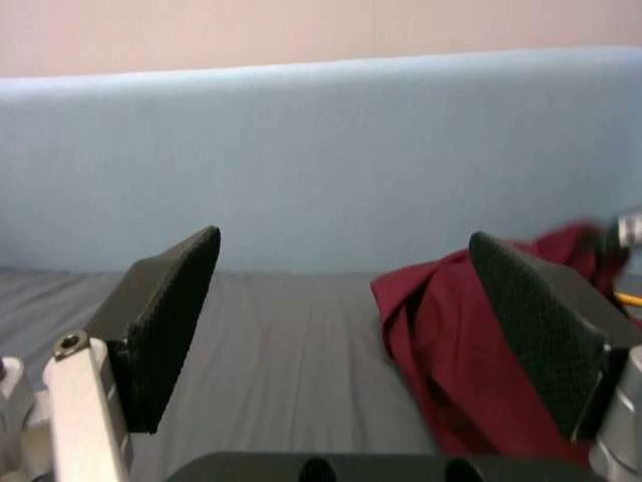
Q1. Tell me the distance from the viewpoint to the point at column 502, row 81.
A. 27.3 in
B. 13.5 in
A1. A.

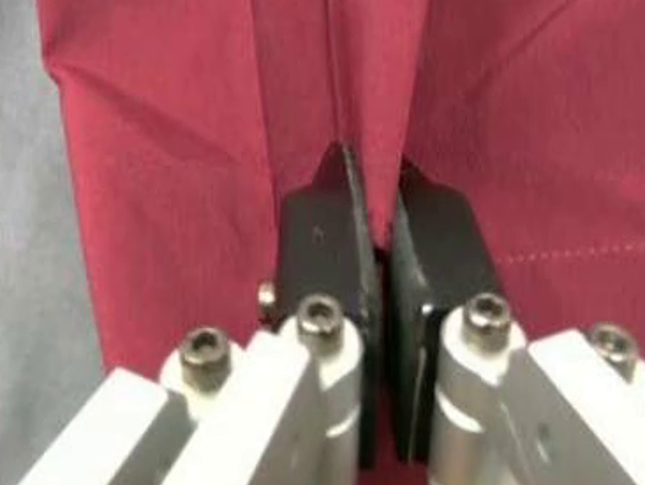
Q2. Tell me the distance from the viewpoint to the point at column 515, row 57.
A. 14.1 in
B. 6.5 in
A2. B.

